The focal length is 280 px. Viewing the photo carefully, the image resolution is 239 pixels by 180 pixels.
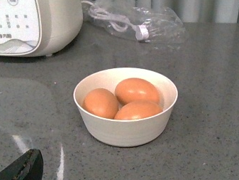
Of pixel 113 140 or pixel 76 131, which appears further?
pixel 76 131

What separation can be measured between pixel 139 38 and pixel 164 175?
37.4 centimetres

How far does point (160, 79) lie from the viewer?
35.9 cm

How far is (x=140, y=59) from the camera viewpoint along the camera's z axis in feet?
1.74

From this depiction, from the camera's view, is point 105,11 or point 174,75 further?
point 105,11

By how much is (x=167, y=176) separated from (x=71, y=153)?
107 millimetres

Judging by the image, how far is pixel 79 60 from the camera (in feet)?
1.73

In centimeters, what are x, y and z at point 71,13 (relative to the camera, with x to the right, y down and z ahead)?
(-8.9, -14.1, 52.8)

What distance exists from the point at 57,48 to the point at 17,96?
0.14 meters

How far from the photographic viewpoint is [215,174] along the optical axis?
0.906 ft

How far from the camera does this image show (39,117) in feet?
1.21

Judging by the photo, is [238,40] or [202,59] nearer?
[202,59]

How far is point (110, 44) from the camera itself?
0.60m

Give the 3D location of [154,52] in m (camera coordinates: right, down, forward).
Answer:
(0.070, -0.073, 0.556)

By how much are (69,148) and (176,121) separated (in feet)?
0.45

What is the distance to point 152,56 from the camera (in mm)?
542

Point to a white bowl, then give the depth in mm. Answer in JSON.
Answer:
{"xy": [125, 126], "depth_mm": 283}

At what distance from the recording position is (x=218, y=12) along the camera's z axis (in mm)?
720
